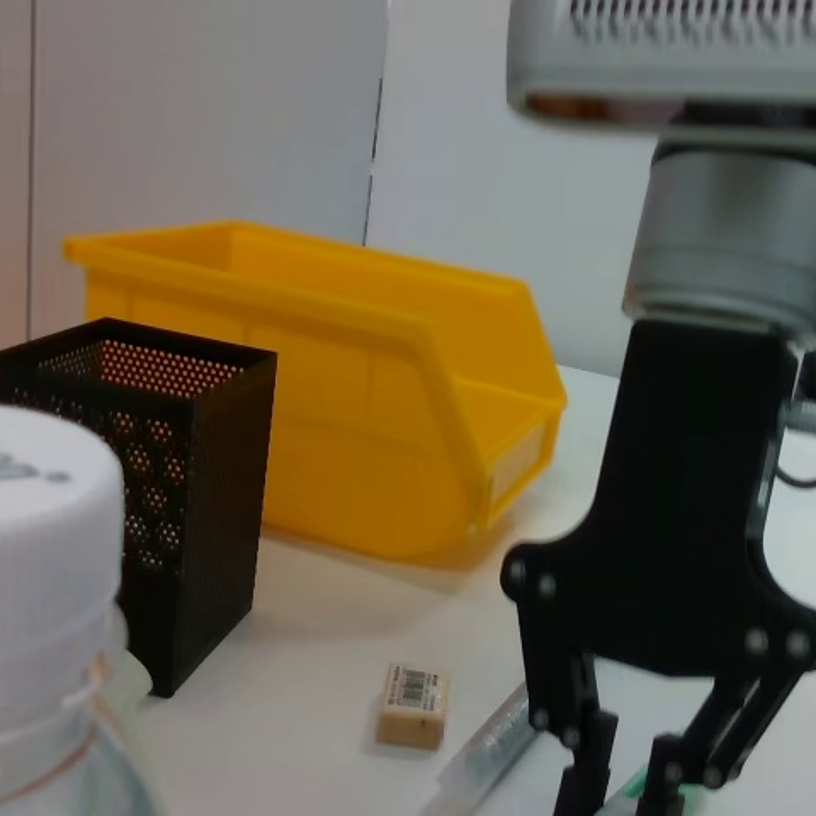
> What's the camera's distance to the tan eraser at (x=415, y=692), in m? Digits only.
0.364
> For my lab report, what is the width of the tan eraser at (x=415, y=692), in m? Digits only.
0.022
